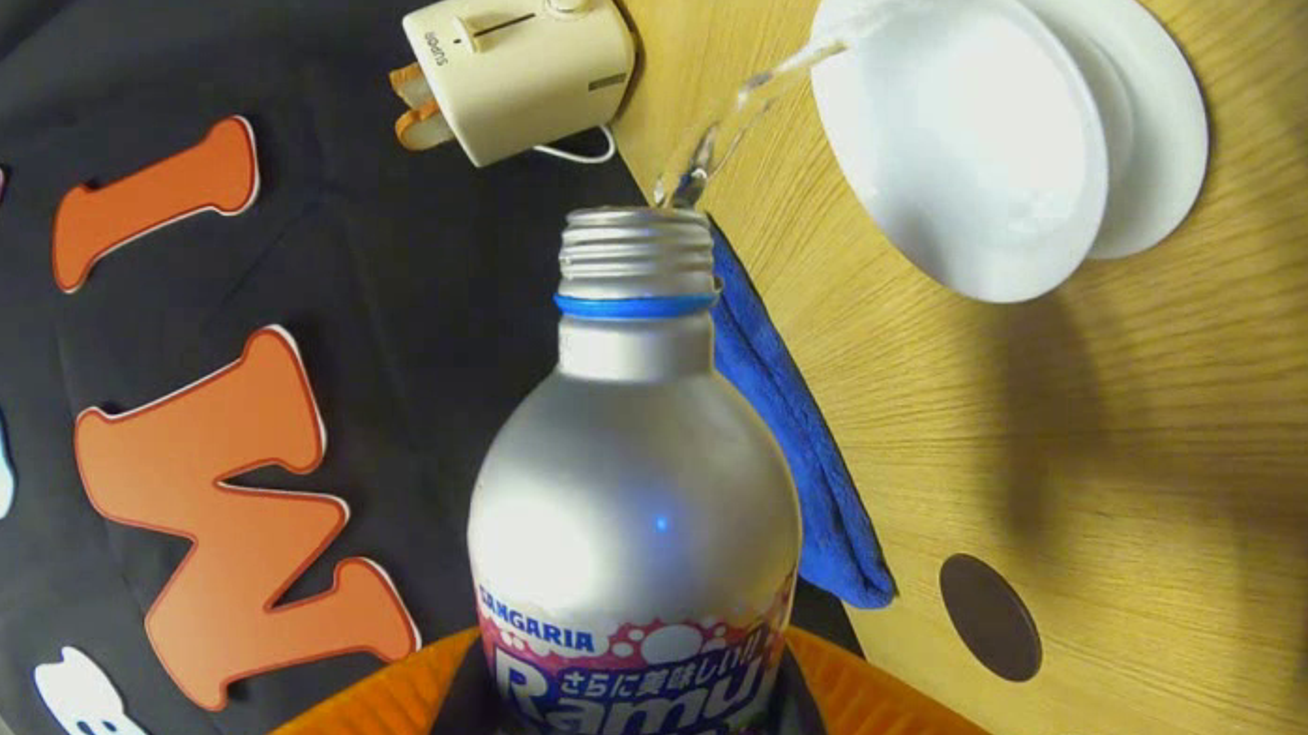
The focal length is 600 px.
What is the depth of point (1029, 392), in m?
0.17
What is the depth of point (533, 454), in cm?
9.3
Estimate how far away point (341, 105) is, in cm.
48.1
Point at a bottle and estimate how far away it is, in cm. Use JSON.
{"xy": [630, 510], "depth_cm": 8.5}
